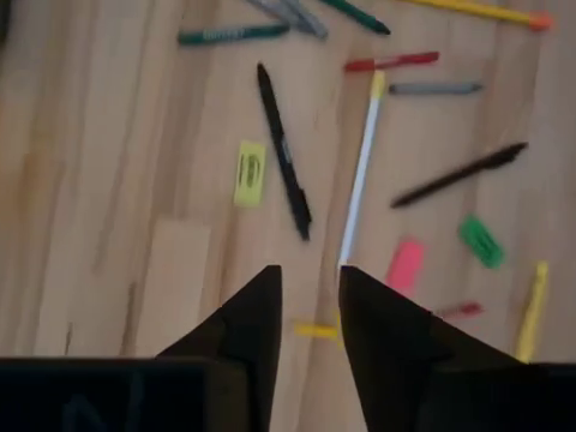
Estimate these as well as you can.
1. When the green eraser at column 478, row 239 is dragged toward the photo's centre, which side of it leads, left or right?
Left
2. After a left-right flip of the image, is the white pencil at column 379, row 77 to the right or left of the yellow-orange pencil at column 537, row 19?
Right
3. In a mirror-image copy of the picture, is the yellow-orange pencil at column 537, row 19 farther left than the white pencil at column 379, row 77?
Yes
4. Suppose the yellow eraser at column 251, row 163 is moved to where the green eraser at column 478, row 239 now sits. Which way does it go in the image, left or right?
Right
